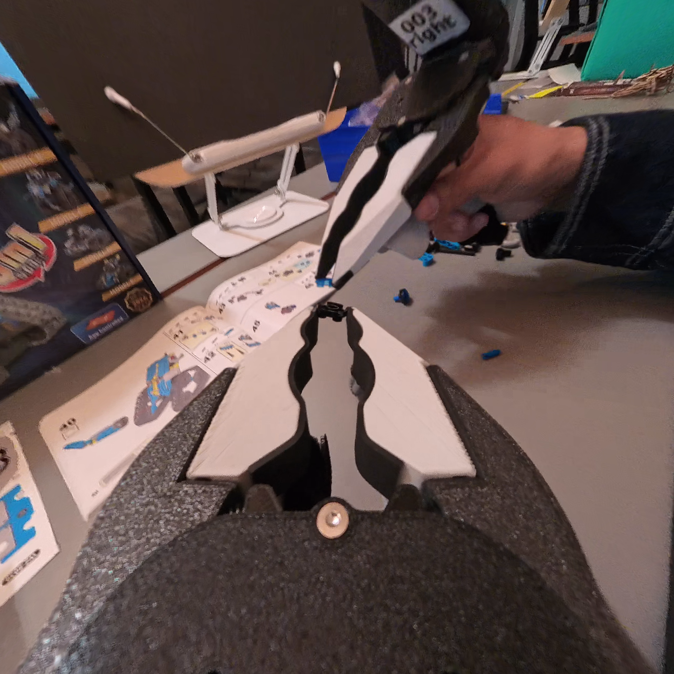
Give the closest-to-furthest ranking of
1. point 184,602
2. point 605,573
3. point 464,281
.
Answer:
point 184,602
point 605,573
point 464,281

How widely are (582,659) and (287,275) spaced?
371mm

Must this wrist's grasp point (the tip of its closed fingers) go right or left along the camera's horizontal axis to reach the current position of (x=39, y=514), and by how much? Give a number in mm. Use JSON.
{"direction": "left", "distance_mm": 216}

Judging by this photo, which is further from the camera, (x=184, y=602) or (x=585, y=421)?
(x=585, y=421)

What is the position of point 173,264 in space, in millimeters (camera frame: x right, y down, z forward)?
(-261, -115, 450)

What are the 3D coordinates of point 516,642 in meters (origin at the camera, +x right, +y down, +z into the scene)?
(0.025, 0.042, 0.039)

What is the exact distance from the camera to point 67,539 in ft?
0.628

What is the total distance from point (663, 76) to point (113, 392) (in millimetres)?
1340

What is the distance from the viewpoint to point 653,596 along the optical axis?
136 millimetres

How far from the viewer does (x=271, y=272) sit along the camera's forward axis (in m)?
0.381

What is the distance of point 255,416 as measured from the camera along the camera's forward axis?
0.251ft

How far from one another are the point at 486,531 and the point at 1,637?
27.8 cm

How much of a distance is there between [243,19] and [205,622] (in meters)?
0.531

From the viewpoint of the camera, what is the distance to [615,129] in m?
0.196

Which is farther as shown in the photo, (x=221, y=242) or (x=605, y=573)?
(x=221, y=242)

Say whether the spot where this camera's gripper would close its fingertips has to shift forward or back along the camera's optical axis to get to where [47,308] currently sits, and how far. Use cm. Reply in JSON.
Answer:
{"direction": "forward", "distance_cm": 13.6}

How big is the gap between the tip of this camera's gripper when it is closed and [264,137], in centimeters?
33.9

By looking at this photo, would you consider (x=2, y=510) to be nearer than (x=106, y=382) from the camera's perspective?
Yes

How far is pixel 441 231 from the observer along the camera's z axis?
0.763 feet

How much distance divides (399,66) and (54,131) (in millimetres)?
1511

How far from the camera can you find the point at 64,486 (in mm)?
217

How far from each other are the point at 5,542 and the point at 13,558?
17 mm

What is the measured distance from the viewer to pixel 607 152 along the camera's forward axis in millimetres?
197

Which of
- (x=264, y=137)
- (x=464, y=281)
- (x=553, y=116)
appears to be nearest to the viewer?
(x=464, y=281)

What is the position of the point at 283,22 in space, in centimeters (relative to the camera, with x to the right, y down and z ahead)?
(-7.0, -40.8, 36.6)

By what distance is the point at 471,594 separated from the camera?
43 mm

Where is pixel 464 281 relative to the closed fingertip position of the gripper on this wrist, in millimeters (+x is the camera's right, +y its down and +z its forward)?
(144, -49, 168)
